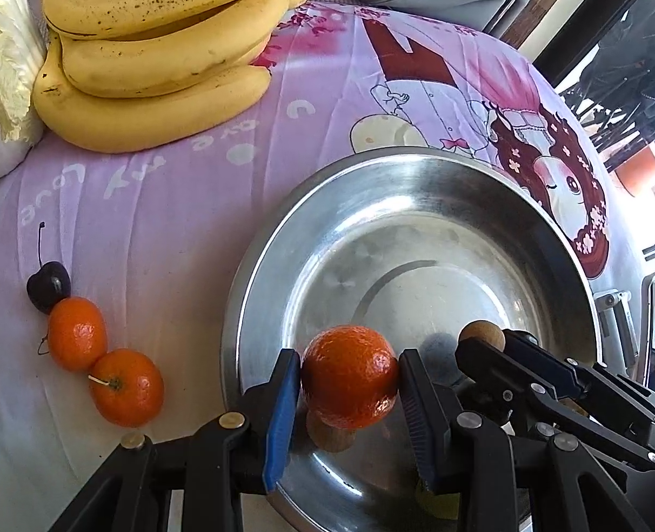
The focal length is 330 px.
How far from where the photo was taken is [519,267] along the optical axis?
0.204 metres

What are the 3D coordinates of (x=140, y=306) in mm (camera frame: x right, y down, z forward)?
(-97, 20, 151)

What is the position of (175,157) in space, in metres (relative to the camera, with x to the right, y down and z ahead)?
(-0.095, -0.068, 0.185)

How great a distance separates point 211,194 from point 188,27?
0.112 meters

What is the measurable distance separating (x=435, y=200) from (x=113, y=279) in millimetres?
195

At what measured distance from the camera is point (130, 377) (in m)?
0.120

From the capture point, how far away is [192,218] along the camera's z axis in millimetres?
172

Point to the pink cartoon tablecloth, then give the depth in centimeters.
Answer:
[159, 205], 17.1 centimeters

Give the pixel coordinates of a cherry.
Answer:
(48,285)

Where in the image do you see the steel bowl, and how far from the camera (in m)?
(456, 173), 0.189 m

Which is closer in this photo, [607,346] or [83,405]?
[83,405]

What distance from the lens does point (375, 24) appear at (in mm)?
285

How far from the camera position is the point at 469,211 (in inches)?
8.00

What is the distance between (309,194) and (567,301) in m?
0.187

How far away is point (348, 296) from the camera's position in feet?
0.582

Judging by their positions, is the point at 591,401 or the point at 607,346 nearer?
the point at 591,401

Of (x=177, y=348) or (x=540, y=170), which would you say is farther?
(x=540, y=170)

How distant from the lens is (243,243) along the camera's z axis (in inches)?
6.76

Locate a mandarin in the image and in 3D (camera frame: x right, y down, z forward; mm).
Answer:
(351, 376), at (8, 37, 107)

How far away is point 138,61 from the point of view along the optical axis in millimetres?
138

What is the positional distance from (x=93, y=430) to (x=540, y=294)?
28.8cm
